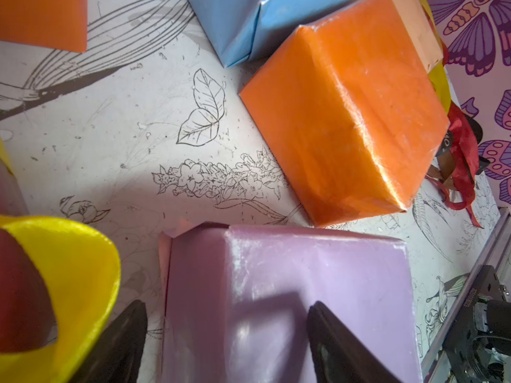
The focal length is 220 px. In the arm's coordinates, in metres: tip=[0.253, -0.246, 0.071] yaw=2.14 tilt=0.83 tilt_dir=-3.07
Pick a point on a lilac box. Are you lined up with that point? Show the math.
Lilac box: at (281, 267)
Where the gripper would land, going straight down: (228, 313)
Gap right in the picture ≈ 0.016 m
Gap up in the picture ≈ 0.018 m
Picture right, in the arm's axes = (cos(yaw), sin(yaw)) = (cos(2.14), sin(2.14)) = (-0.539, 0.842)
Picture up, in the arm's axes = (-sin(yaw), cos(yaw)) = (-0.842, -0.539)
Move = gap right × picture right + gap up × picture up = 0.016 × (-0.539, 0.842) + 0.018 × (-0.842, -0.539) = (-0.024, 0.004) m
Goal = tip + move = (0.253, -0.246) + (-0.024, 0.004) = (0.229, -0.242) m
Distance to move = √((-0.024)² + 0.004²) = 0.024 m
Lined up (within 0.02 m)? 0.024 ≥ 0.02, so no
